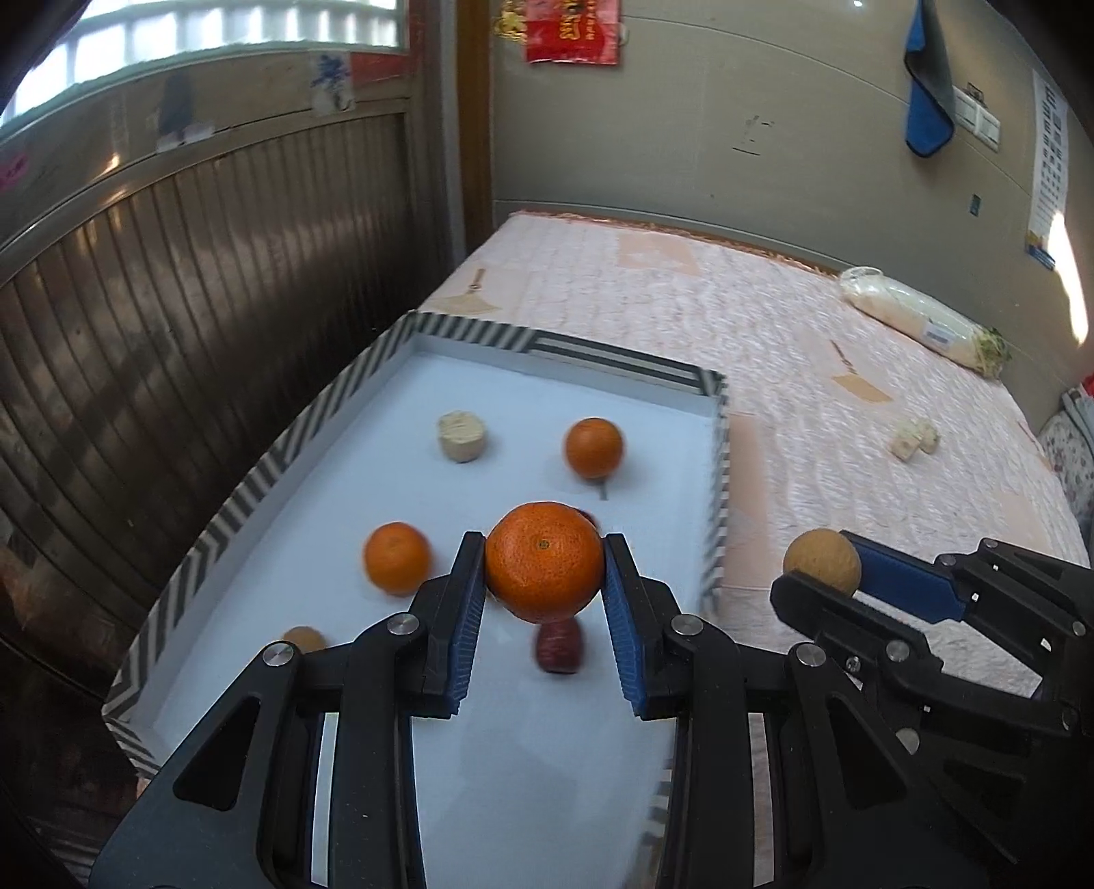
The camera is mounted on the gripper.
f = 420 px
1. Find the true width of the orange. Give it in m. Tell me briefly.
0.031 metres
2. What's nearer the camera in this picture, the orange or the striped tray? Tell me briefly.
Should be the orange.
